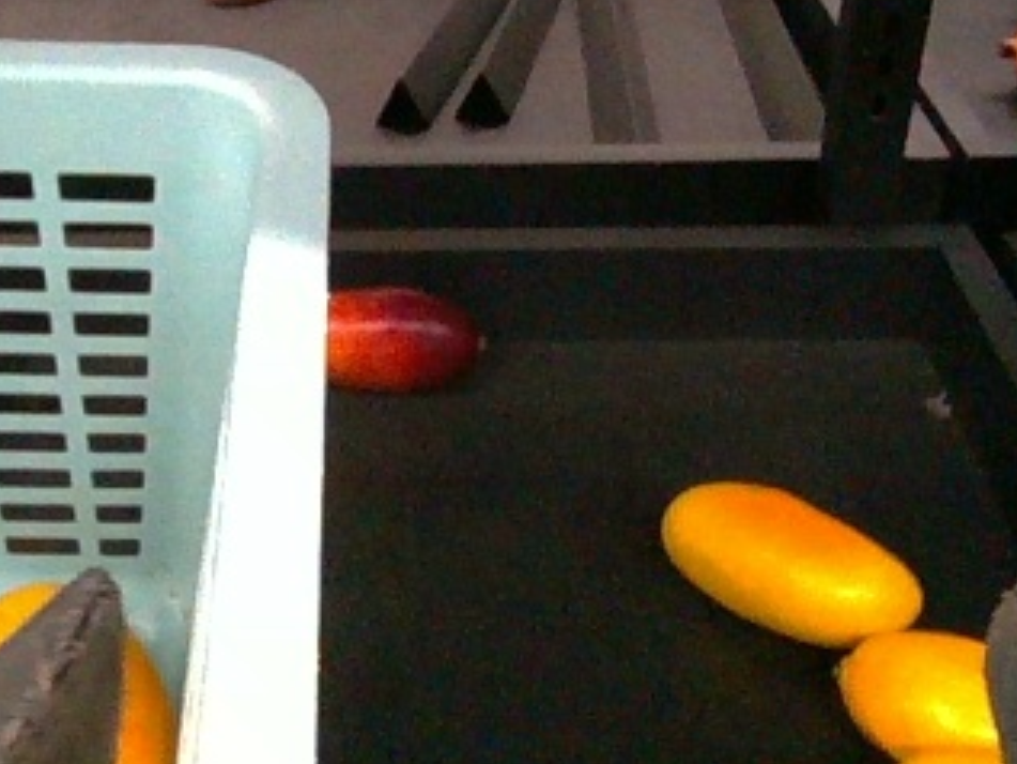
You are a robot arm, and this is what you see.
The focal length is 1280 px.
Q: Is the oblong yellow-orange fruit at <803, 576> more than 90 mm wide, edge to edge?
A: no
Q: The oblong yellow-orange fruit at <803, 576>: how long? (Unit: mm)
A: ~123 mm
